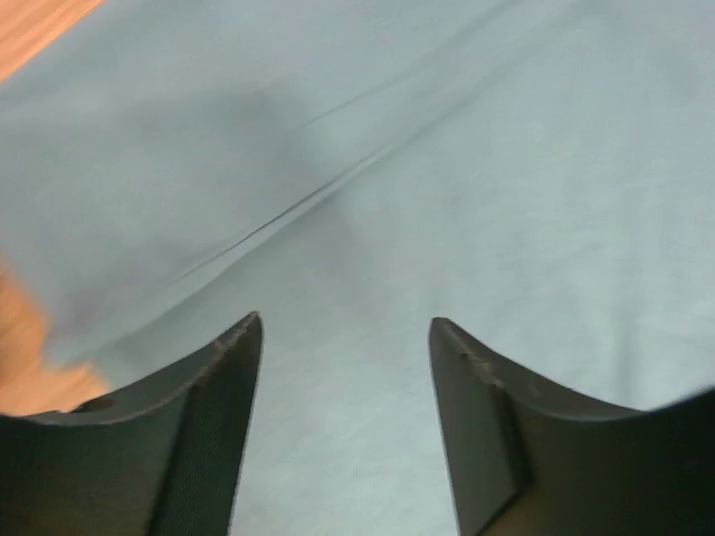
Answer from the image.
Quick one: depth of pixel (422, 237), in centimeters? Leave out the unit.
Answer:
23.5
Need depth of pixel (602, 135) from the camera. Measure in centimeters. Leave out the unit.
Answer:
23.1
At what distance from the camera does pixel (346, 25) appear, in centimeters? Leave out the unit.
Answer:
21.9
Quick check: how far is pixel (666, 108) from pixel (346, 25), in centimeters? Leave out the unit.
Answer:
17.4
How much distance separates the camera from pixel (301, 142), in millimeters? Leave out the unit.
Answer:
226
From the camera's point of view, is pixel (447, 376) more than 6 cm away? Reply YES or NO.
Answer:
YES
